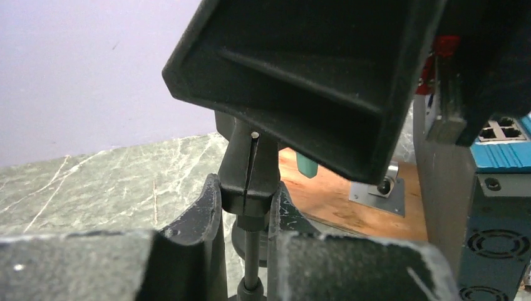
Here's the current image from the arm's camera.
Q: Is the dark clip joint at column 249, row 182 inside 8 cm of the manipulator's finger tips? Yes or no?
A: yes
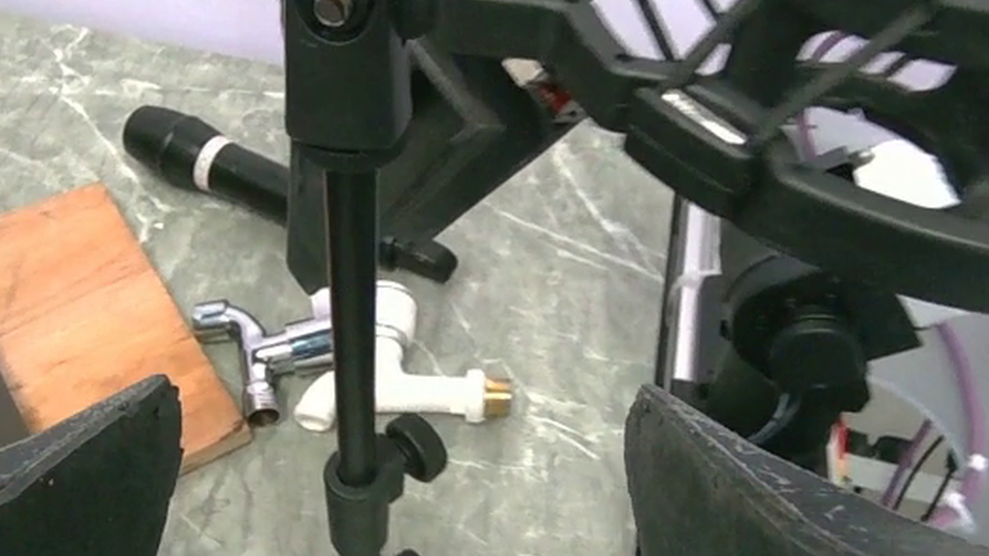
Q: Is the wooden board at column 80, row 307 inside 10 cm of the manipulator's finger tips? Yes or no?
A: no
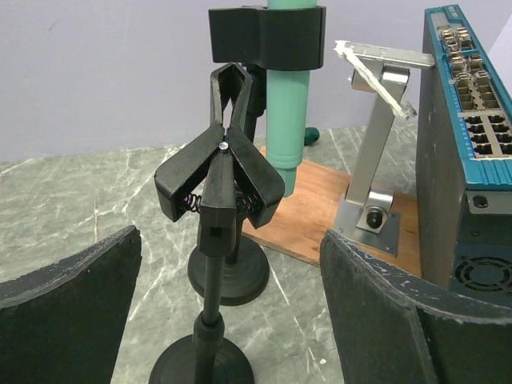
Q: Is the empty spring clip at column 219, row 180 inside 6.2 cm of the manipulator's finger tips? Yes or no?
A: yes
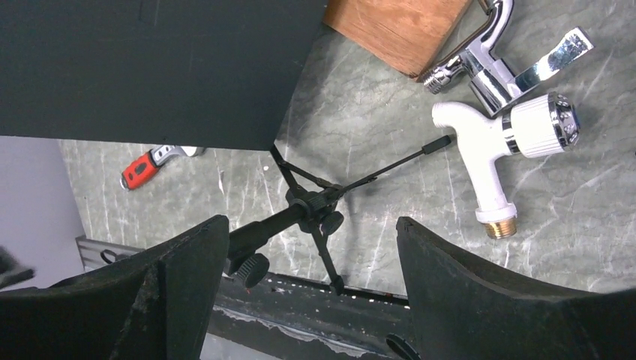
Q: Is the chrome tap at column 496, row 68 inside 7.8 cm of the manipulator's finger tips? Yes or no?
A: no
